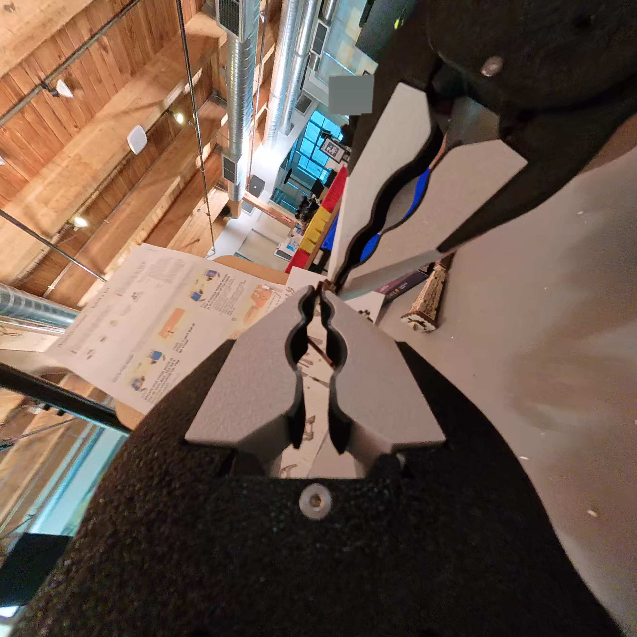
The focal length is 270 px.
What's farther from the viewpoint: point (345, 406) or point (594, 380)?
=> point (594, 380)
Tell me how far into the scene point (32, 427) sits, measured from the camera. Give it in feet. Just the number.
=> 14.0
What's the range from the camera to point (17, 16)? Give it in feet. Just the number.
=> 5.7
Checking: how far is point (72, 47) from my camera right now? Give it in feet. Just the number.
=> 7.9
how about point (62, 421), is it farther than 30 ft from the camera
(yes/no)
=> No.
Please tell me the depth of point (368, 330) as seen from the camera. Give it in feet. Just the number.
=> 0.3
